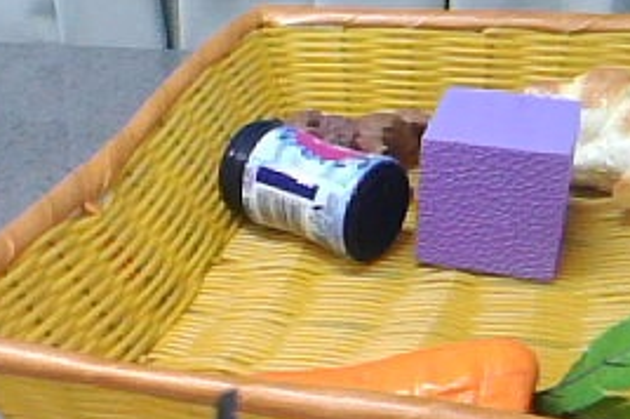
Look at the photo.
Q: is the purple block seen at [497, 184] more than 10 centimeters across
A: No
Q: Across the image, toward the dark bottle seen at [311, 184], which way does the purple block seen at [497, 184] need to go? Left or right?
A: Left
Q: The dark bottle seen at [311, 184] is the destination. Which way should the carrot seen at [417, 373] be pushed: left or right?
A: Left
Q: Say whether the carrot seen at [417, 373] appears up or down from the dark bottle seen at [311, 184] in the image.
A: Down
Q: Which direction on screen, down or up, brings the carrot seen at [417, 373] to the purple block seen at [497, 184]?
A: Up
